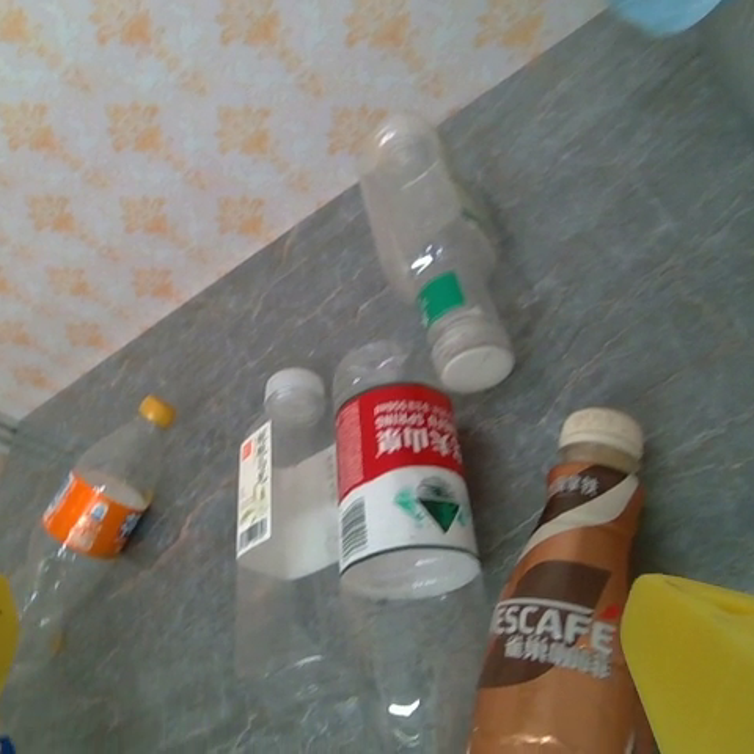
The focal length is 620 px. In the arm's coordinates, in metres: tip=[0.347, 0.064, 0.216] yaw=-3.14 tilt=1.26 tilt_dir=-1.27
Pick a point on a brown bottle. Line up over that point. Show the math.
Brown bottle: at (556, 691)
Spot straight below the gripper: (717, 752)
Gap right in the image ≈ -0.026 m
Gap up in the image ≈ 0.013 m
Image right, in the arm's axes = (cos(yaw), sin(yaw)) = (cos(-3.14), sin(-3.14)) = (-1.000, -0.002)
Image up, in the arm's axes = (-sin(yaw), cos(yaw)) = (0.002, -1.000)
Move = gap right × image right + gap up × image up = -0.026 × (-1.000, -0.002) + 0.013 × (0.002, -1.000) = (0.026, -0.013) m
Goal = tip + move = (0.347, 0.064) + (0.026, -0.013) = (0.373, 0.051) m
Distance to move = √(0.026² + (-0.013)²) = 0.029 m
Lined up already (within 0.02 m)? 0.029 ≥ 0.02, so no
